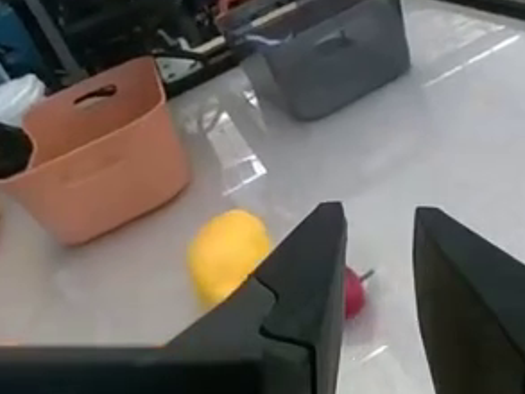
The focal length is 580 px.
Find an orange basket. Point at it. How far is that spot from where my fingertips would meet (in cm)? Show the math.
Where the fingertips would meet: at (383, 228), depth ≈ 10.9 cm
Orange basket: at (104, 174), depth ≈ 44.3 cm
Ahead = object depth - fingertip depth = 44.3 - 10.9 = 33.4 cm
Right of the fingertips ≈ -18.0 cm
Down from the fingertips ≈ 1.6 cm
Total distance = sqrt(ahead^2 + right^2 + down^2) = sqrt(33.4^2 + (-18.0)^2 + 1.6^2) = 38.0 cm
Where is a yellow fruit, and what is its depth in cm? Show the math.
Location: (228, 249)
Edge pixels: (194, 282), (257, 219)
Size in the image = sqrt((257 - 194)^2 + (282 - 219)^2) = 89 px
Actual size ≈ 5.0 cm
Depth = focal length * actual size / size in the image = 580 * 5.0 / 89 = 32.6 cm
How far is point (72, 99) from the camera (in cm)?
60.4
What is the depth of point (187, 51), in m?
0.751
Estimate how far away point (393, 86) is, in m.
0.523
